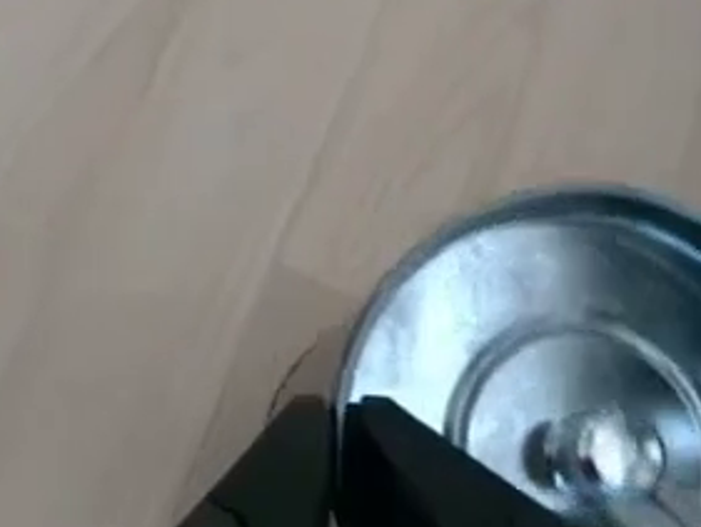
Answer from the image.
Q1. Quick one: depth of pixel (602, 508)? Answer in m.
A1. 0.120

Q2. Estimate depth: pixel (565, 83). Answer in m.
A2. 0.220

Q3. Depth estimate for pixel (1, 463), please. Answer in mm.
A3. 168

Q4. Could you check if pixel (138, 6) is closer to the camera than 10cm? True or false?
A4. False.

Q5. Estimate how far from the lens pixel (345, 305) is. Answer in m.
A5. 0.193

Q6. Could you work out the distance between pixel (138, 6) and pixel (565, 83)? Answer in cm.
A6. 11.2

